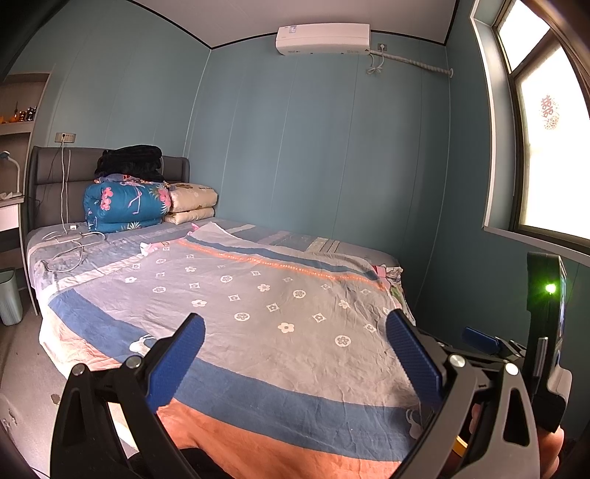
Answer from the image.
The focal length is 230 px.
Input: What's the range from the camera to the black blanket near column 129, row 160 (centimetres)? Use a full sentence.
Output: Relative to the camera, the black blanket near column 129, row 160 sits at a depth of 120.9 centimetres.
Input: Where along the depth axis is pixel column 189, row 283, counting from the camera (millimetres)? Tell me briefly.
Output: Pixel column 189, row 283 is at a depth of 748 millimetres.
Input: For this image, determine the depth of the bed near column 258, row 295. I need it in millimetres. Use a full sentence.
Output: The range from the camera to the bed near column 258, row 295 is 761 millimetres.
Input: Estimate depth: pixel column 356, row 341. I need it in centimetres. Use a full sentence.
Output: The distance between the lens and pixel column 356, row 341 is 57.0 centimetres.
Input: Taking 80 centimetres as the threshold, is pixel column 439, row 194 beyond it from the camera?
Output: Yes.
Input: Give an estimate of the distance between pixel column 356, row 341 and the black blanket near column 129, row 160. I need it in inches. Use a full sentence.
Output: The distance from pixel column 356, row 341 to the black blanket near column 129, row 160 is 68.4 inches.
